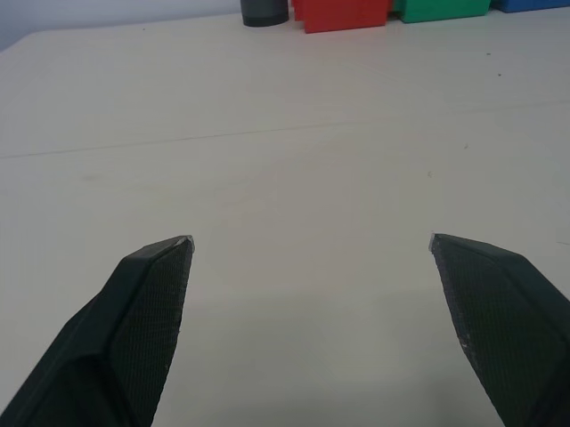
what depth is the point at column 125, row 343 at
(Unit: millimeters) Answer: 62 mm
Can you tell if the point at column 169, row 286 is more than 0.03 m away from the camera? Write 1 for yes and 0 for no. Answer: 1
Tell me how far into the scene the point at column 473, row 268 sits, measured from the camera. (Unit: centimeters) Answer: 8.2 cm
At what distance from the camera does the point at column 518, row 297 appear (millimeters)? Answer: 67 mm
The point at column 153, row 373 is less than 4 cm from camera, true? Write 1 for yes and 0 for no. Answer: 0
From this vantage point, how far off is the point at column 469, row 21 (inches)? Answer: 17.7 in
